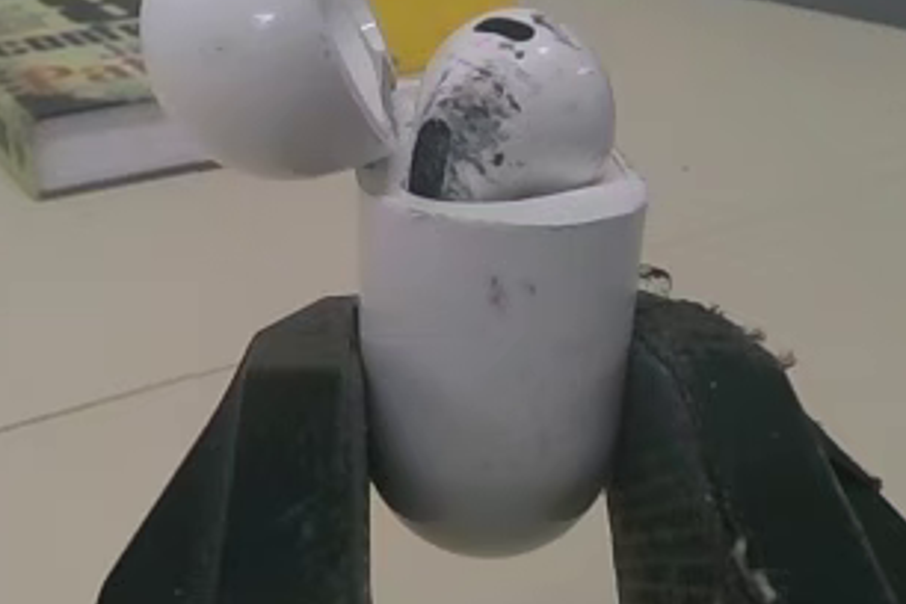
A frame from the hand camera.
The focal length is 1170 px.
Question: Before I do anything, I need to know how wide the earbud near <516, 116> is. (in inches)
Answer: 0.5 in

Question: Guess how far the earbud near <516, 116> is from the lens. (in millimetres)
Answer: 76 mm

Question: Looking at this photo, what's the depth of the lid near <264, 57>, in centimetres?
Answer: 7.2 cm

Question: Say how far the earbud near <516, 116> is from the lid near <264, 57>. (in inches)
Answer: 0.7 in

